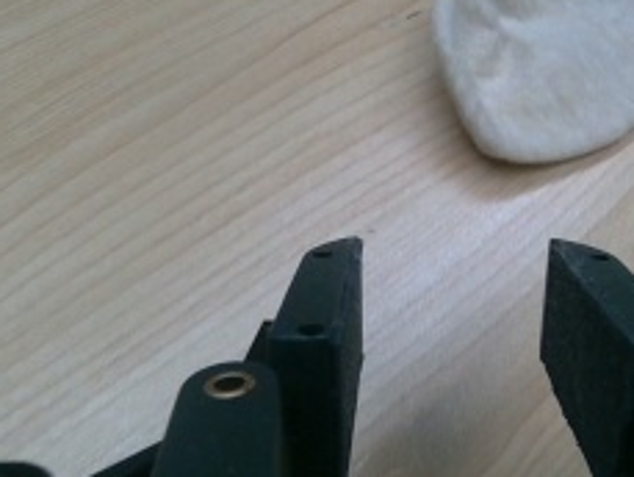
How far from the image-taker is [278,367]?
0.242 feet

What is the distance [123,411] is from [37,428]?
18 mm

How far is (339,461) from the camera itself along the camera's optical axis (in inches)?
3.02

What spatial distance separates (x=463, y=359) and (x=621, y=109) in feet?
0.31

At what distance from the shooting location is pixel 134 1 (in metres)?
0.22

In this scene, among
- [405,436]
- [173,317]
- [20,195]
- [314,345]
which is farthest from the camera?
[20,195]

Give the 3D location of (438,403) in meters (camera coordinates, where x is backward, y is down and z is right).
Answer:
(-0.127, 0.036, 0.027)

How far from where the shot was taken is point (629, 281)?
0.08 m

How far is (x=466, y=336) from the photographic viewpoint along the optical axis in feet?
0.44

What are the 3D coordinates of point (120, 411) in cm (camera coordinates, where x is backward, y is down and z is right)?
(-13.6, 3.8, -4.2)

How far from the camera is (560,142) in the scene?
0.16m

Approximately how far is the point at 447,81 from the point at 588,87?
0.04 metres

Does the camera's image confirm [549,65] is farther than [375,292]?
Yes

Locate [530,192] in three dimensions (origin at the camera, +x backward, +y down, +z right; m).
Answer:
(-0.155, -0.012, 0.057)

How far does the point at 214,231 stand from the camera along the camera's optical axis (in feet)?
0.53

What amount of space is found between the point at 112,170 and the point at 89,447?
0.08m

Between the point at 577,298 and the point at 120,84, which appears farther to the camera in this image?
the point at 120,84

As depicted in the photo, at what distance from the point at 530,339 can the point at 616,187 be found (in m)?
0.05

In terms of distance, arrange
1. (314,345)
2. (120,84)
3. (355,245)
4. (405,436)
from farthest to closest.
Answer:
(120,84)
(405,436)
(355,245)
(314,345)

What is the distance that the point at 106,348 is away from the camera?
14.5 cm

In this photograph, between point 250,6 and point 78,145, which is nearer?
point 78,145

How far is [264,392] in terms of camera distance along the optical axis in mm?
69

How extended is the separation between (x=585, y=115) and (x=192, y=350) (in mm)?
126
